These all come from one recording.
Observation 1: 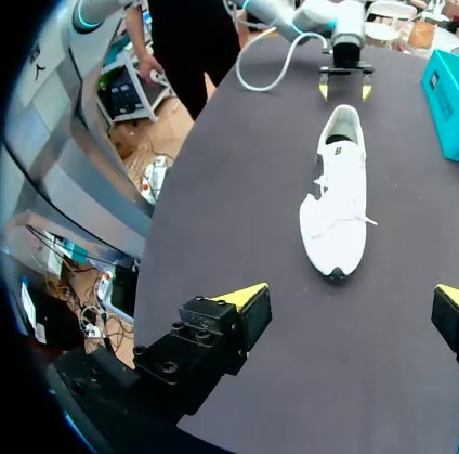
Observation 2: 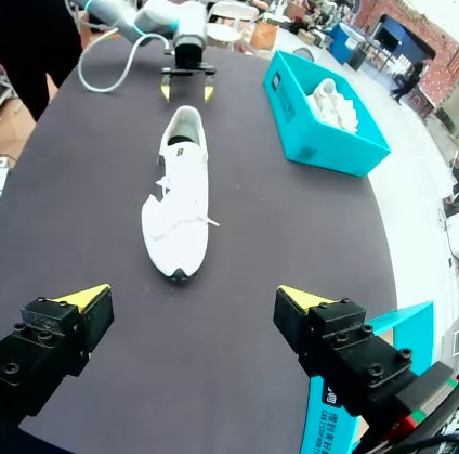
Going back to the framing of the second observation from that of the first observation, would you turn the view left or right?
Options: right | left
right
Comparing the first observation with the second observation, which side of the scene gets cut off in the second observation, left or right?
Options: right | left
left
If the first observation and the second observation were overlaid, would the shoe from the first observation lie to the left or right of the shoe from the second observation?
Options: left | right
right
